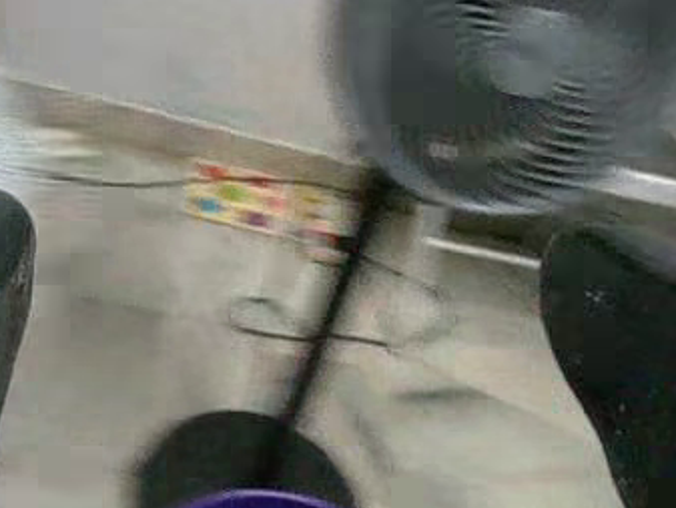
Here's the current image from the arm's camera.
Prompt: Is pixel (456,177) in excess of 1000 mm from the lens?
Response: no

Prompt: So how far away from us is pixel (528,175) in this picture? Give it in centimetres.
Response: 61 cm

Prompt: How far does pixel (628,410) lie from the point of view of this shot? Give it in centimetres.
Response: 9 cm

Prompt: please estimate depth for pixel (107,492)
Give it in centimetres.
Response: 93 cm

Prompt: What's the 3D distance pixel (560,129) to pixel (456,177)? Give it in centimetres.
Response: 8 cm

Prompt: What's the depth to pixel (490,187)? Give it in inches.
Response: 24 in

